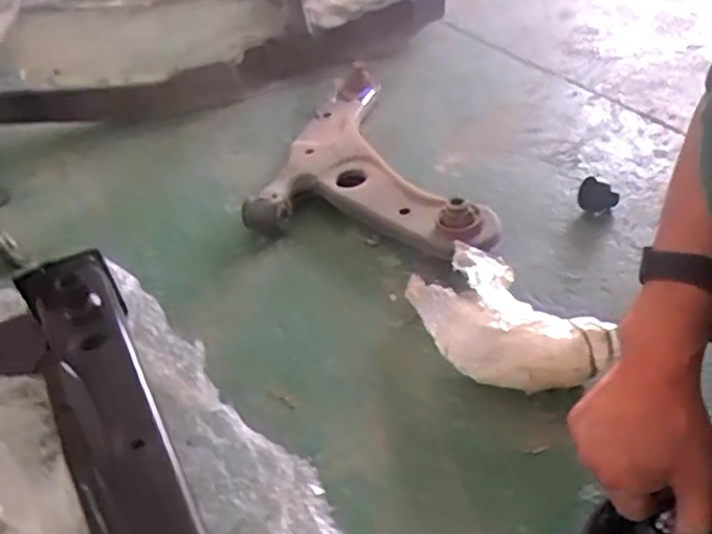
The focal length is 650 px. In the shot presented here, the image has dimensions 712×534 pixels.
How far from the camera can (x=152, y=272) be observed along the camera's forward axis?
823 mm

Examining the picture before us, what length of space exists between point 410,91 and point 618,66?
386 millimetres

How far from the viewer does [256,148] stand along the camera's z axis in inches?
42.04

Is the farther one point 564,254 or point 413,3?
point 413,3

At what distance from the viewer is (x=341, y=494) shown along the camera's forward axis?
1.865ft

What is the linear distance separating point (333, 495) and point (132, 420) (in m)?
0.193

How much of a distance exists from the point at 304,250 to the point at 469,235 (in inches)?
8.26

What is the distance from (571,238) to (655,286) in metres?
0.357

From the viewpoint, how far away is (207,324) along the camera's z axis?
738mm

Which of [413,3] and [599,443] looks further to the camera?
[413,3]

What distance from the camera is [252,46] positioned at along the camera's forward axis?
120.0cm

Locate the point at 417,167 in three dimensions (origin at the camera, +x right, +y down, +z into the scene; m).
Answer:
(0.099, -0.161, 1.047)

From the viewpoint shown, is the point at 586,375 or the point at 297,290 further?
the point at 297,290

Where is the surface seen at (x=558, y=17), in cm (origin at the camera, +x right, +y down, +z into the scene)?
(43.6, -53.7, 137.9)

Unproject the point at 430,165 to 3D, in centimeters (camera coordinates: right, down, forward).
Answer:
(12.3, -16.5, 106.1)

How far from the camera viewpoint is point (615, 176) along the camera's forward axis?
35.04 inches

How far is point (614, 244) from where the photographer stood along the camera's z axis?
30.23 inches

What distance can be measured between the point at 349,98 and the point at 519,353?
25.55 inches

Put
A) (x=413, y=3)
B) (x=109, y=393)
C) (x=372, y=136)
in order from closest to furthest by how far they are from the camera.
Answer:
1. (x=109, y=393)
2. (x=372, y=136)
3. (x=413, y=3)

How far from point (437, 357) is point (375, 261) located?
0.174 meters

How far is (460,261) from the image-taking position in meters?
0.694

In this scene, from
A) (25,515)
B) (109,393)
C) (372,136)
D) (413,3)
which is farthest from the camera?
(413,3)

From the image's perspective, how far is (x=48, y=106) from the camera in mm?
1040
